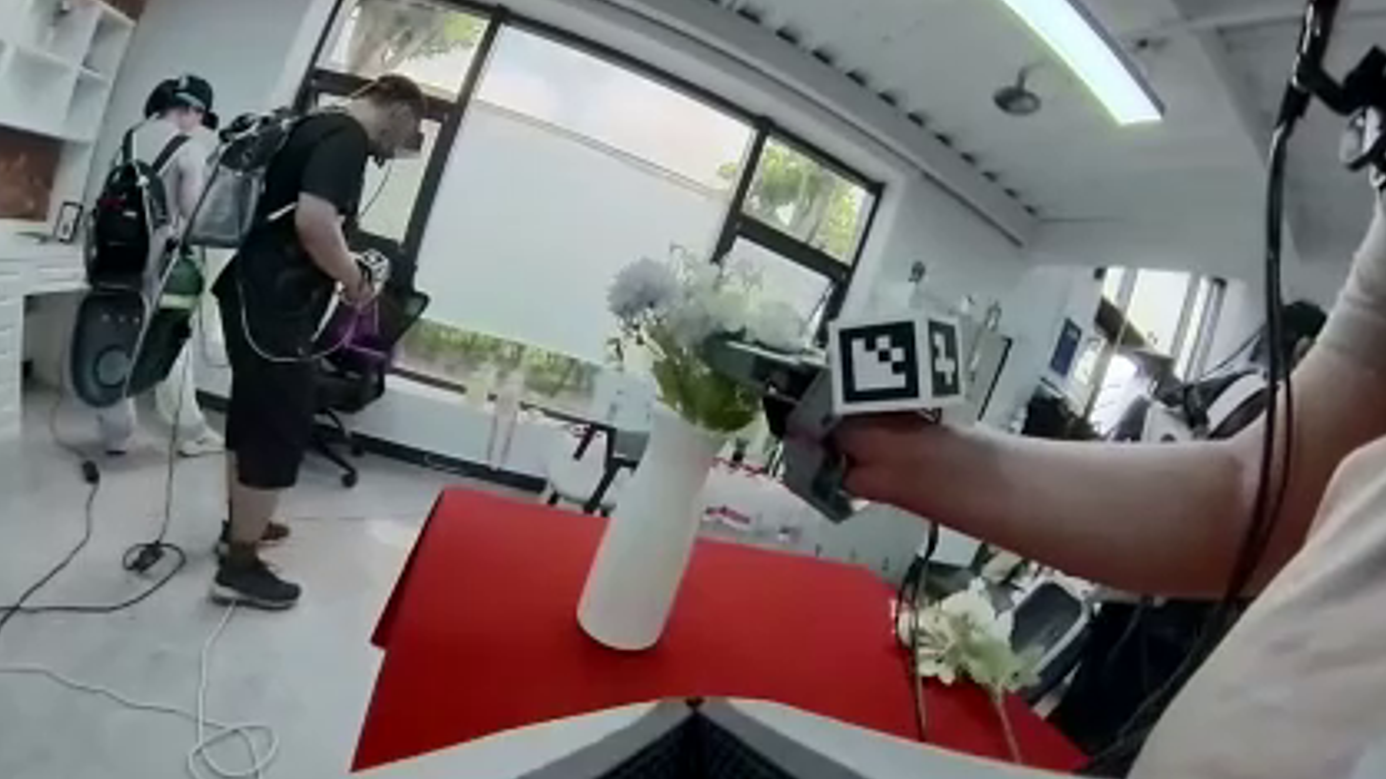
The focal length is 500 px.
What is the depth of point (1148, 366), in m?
3.963
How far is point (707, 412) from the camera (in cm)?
43.4
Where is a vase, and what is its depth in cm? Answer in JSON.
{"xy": [648, 545], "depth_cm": 45.6}
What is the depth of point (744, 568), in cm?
79.0
